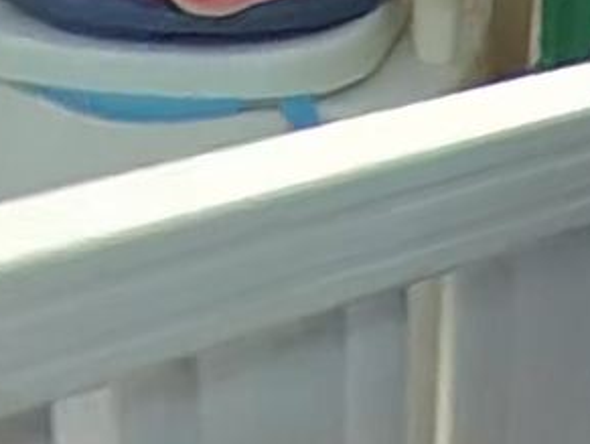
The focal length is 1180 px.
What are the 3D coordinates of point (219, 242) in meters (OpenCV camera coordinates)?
(-0.019, 0.005, 0.296)

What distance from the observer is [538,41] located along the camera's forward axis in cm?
71.4

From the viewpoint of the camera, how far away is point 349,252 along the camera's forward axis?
319 mm

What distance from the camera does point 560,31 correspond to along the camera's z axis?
0.733m

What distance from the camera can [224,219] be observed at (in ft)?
0.967

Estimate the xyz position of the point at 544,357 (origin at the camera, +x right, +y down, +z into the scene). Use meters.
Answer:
(0.082, 0.045, 0.405)

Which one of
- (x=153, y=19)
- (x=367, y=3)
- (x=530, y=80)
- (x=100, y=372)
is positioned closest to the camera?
(x=100, y=372)

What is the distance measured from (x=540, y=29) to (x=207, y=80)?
241 mm

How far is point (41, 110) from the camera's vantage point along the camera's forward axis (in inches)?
34.71

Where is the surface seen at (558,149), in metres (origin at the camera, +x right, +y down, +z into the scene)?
(0.077, -0.022, 0.353)

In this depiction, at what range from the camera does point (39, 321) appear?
274 millimetres

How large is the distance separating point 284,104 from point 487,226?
0.529 m

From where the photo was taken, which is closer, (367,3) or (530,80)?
(530,80)

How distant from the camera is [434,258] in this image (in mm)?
337

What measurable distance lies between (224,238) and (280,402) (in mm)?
74

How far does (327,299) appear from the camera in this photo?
1.049 feet

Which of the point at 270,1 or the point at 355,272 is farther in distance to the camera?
the point at 270,1

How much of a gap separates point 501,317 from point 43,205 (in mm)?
153

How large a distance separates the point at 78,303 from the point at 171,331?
0.028 meters

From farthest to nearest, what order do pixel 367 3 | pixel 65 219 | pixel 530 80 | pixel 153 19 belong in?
pixel 367 3 > pixel 153 19 > pixel 530 80 > pixel 65 219

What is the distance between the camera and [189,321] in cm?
29.8

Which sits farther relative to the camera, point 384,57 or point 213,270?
point 384,57

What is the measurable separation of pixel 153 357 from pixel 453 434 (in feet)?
0.449
